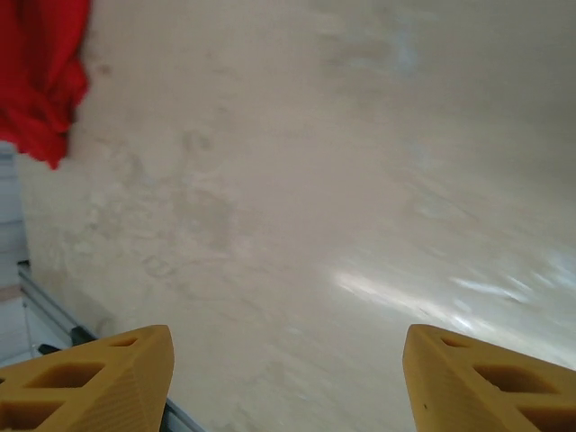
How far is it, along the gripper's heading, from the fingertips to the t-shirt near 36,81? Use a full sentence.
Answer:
Projected onto the approach axis, the distance from the fingertips to the t-shirt near 36,81 comes to 0.292 m.
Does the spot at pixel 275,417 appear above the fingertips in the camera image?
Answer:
No.
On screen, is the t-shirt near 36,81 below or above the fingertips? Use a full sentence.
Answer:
The t-shirt near 36,81 appears above the fingertips in the photo.
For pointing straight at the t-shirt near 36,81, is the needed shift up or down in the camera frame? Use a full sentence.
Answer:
Going by the hand-eye camera, the hand must shift toward the t-shirt near 36,81 up.
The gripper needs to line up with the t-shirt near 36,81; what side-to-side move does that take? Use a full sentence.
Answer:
In the left-right direction, the t-shirt near 36,81 is displaced from the claw by 0.247 m to the left.
